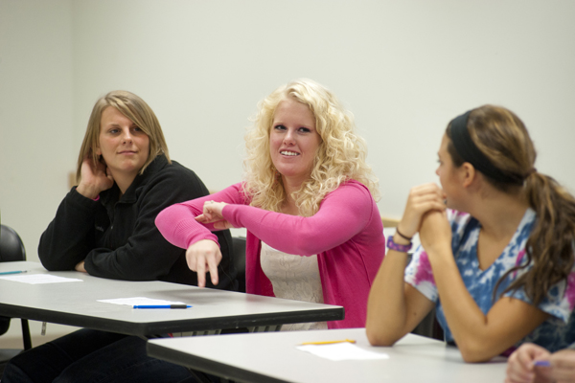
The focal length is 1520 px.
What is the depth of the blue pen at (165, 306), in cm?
393.3
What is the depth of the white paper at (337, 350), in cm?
350.1
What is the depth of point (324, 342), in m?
3.56
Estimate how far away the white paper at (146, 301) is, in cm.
401.2
